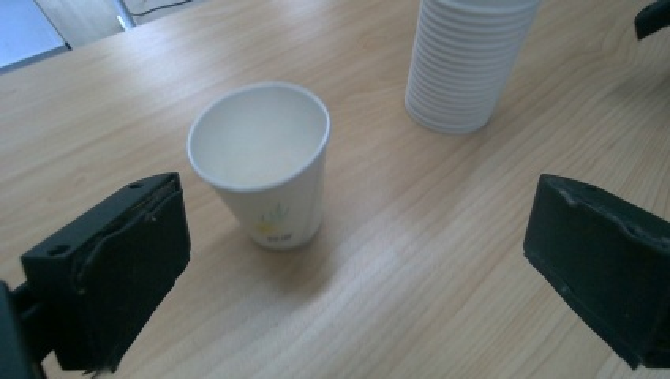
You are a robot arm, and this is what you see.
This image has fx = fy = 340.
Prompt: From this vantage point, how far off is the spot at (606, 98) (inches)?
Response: ~11.5 in

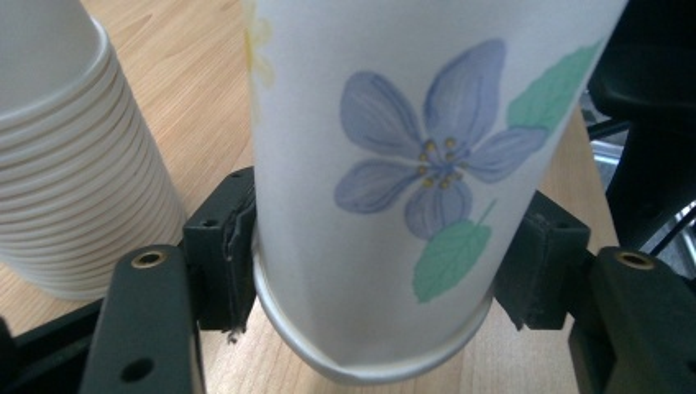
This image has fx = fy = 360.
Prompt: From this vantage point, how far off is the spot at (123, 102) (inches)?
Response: ~4.9 in

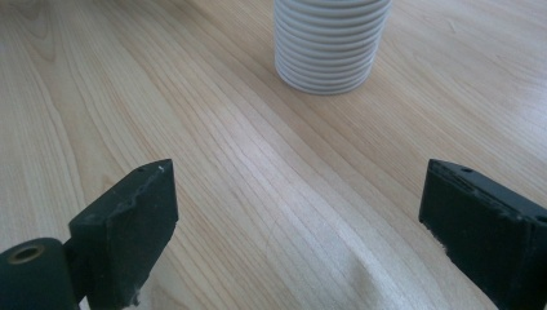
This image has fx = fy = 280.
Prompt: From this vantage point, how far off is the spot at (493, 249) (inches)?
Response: ~2.7 in

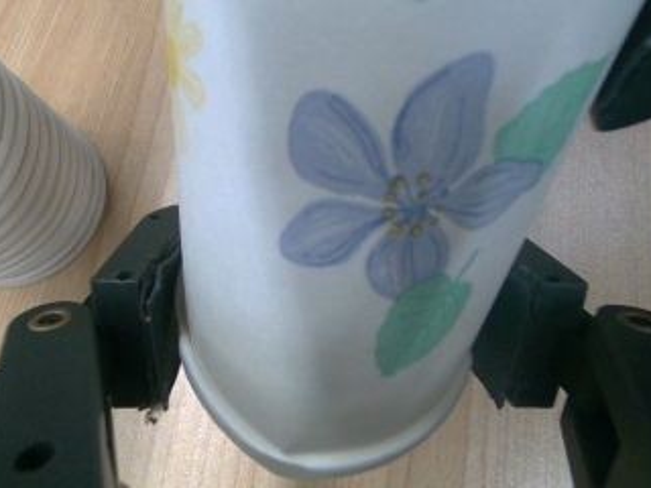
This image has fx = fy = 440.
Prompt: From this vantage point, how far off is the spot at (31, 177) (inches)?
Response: ~5.1 in

